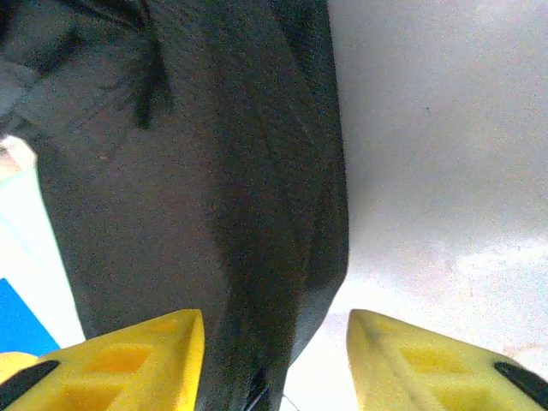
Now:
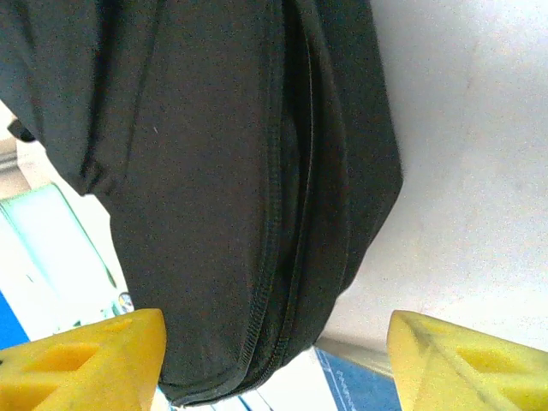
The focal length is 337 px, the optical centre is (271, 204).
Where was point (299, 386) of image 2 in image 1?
[330, 397]
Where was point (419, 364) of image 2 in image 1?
on the gripper
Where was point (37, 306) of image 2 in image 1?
[46, 291]
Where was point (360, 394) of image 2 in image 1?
out of view
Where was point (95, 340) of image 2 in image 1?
on the gripper
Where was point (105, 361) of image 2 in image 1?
on the gripper
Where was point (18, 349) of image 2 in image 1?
on the gripper
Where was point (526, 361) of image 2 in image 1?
on the gripper
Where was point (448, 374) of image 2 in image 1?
on the gripper
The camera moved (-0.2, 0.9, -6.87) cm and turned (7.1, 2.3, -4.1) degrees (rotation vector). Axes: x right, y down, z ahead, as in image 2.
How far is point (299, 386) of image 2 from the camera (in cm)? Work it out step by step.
Same point in image 1: (330, 397)
Lens distortion: small
With the camera's turn undone = (330, 397) rotated by (-7.1, -2.3, 4.1) degrees = (304, 459)
Shift in y = 459 - 386 = 73 px
Pixels from centre = 459 - 204 = 255 px
Depth = (focal length × move down - pixels from centre × move ahead) / shift = (337 × 0.9 - 255 × (-6.87)) / 73 = (303.3 - (-1751.85)) / 73 = 2055.15 / 73 = 28.2 cm
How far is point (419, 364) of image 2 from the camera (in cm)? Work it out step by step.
Same point in image 1: it moves with the camera, so can't triangulate
Estimated depth ≈ 7.5 cm
